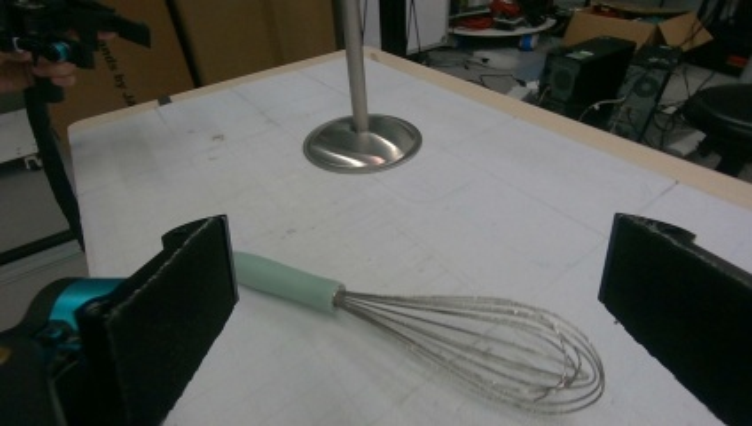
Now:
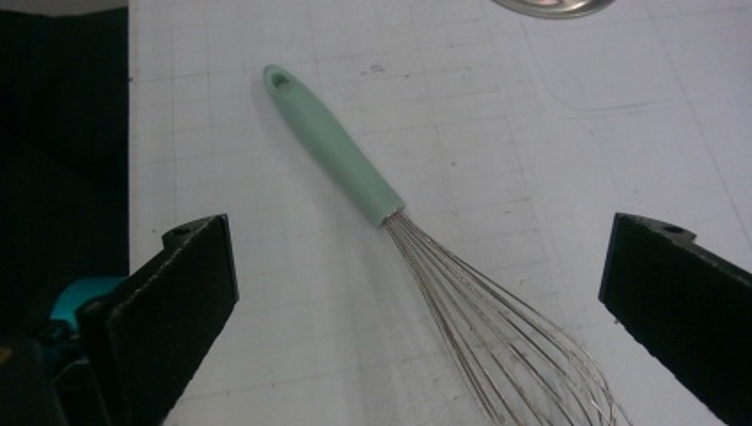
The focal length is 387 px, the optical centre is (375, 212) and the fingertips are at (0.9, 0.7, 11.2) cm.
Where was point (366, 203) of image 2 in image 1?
[315, 297]
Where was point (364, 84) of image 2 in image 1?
[286, 242]
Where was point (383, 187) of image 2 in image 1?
[323, 279]
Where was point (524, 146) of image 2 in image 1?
[410, 232]
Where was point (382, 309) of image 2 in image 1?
[364, 372]
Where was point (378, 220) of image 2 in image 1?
[329, 303]
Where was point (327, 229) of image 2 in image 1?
[294, 338]
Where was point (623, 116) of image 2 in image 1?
[460, 194]
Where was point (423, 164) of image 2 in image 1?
[347, 268]
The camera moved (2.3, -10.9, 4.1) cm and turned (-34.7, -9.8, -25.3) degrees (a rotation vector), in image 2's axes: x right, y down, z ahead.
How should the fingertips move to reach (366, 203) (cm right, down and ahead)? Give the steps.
Same point in image 1: (315, 297)
Lens distortion: small
Without the rotation = (315, 297) rotated by (34.7, 9.8, 25.3) degrees = (402, 40)
Parallax in y = 40 - 203 = -163 px
Pixels from centre = 40 - 212 = -172 px
Depth = (focal length × move down - pixels from centre × move ahead) / parallax = (387 × (-10.9) - (-172) × 4.1) / (-163) = (-4218.3 - (-705.2)) / (-163) = -3513.1 / (-163) = 21.6 cm
Right of the camera = (x - centre x) × depth / focal length = (366 - 375) × 21.6 / 387 = -0.5 cm
Down from the camera = (y - centre y) × depth / focal length = (203 - 212) × 21.6 / 387 = -0.5 cm
From the fingertips = (right, down, depth) - fingertips = (-0.5, -0.5, 21.6) - (0.9, 0.7, 11.2) = (-1.4, -1.2, 10.4) cm
Between the fingers? no
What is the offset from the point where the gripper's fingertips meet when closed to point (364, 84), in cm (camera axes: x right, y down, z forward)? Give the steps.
Same point in image 1: (286, 242)
Lens distortion: small
Without the rotation = (286, 242) rotated by (34.7, 9.8, 25.3) degrees = (397, -38)
Parallax in y = -38 - 84 = -122 px
Pixels from centre = -38 - 212 = -250 px
Depth = (focal length × move down - pixels from centre × move ahead) / parallax = (387 × (-10.9) - (-250) × 4.1) / (-122) = (-4218.3 - (-1025)) / (-122) = -3193.3 / (-122) = 26.2 cm
Right of the camera = (x - centre x) × depth / focal length = (364 - 375) × 26.2 / 387 = -0.7 cm
Down from the camera = (y - centre y) × depth / focal length = (84 - 212) × 26.2 / 387 = -8.7 cm
From the fingertips = (right, down, depth) - fingertips = (-0.7, -8.7, 26.2) - (0.9, 0.7, 11.2) = (-1.6, -9.4, 15.0) cm
Between the fingers? no
